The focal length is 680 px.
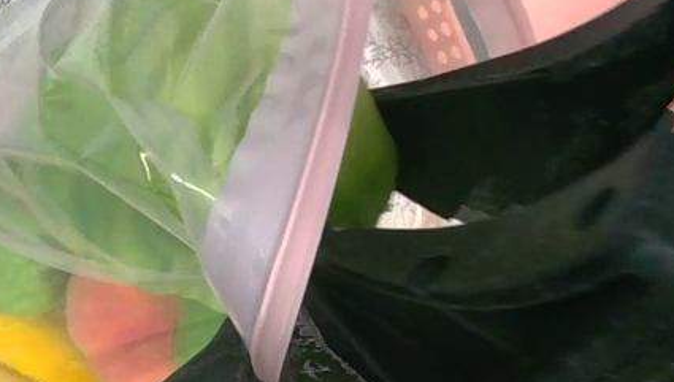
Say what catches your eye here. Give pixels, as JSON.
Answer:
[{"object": "clear zip-top bag", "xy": [81, 118]}]

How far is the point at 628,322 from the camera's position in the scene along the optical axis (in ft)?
0.288

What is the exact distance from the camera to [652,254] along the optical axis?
80mm

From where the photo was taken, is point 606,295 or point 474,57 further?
point 474,57

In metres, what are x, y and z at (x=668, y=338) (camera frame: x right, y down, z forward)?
(0.040, 0.018, 0.085)

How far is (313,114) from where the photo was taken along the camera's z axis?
111mm

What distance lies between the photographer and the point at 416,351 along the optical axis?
0.130 meters

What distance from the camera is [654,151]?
0.089 metres

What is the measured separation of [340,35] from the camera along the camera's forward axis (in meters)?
0.115

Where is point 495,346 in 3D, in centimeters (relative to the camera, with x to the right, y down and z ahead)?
(2.6, 2.6, 11.4)

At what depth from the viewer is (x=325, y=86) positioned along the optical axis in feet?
0.367

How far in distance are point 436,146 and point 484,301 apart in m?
0.083

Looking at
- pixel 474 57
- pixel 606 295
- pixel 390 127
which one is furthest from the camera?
pixel 474 57

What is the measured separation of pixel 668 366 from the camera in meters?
0.090

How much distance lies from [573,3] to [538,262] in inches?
17.34

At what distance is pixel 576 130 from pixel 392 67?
0.284 metres
